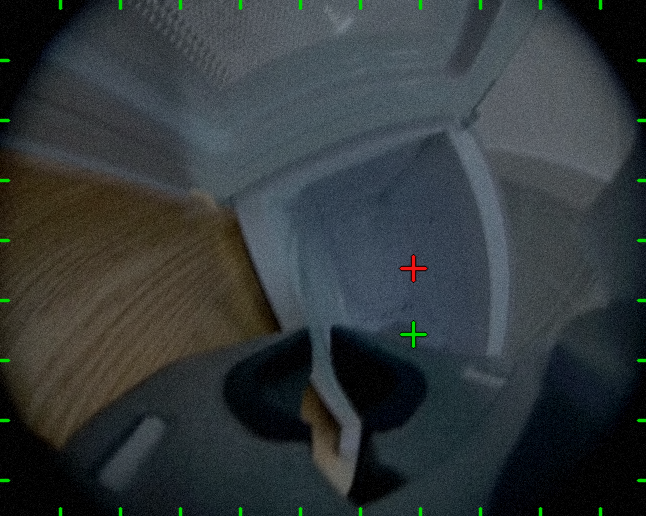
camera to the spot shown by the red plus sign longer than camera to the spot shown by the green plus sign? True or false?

true

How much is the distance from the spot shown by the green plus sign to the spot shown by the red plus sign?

5.8 in

